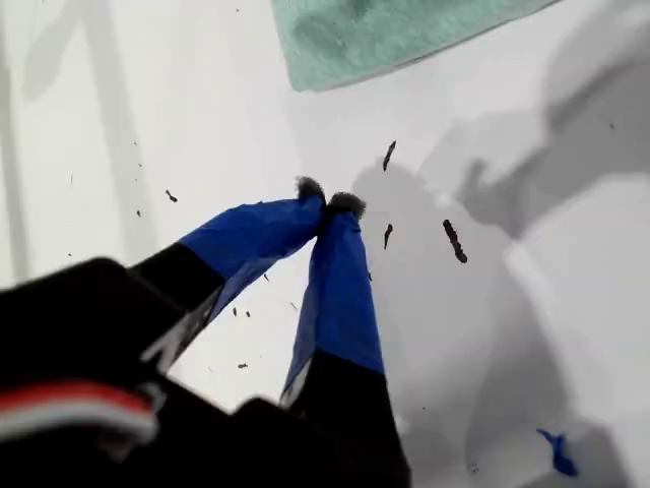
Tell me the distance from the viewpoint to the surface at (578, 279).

15.0 cm

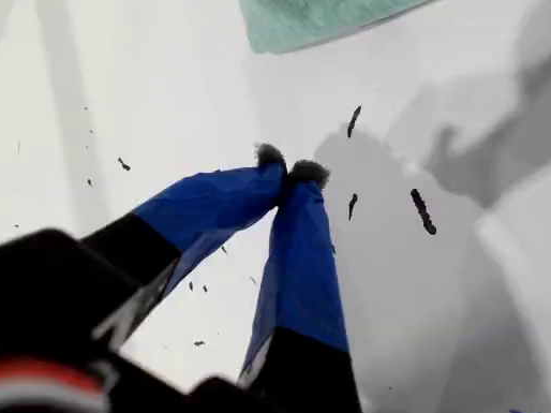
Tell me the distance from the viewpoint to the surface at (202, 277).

23.1 cm

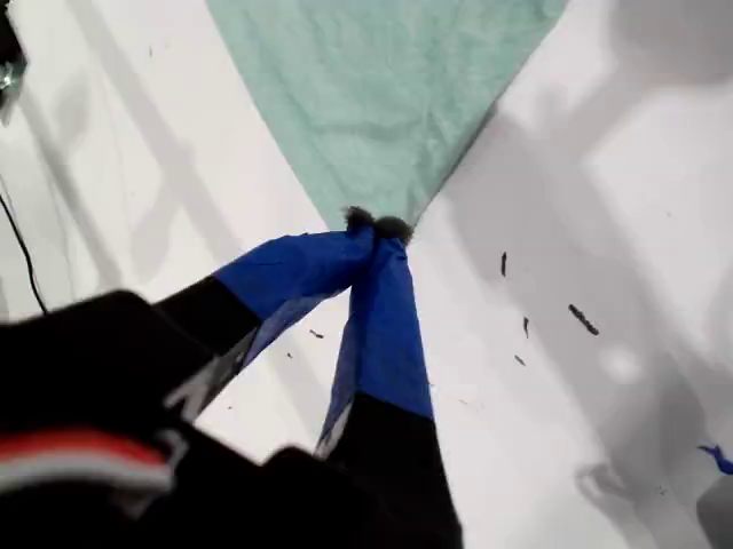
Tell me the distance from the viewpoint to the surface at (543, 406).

26.1 cm

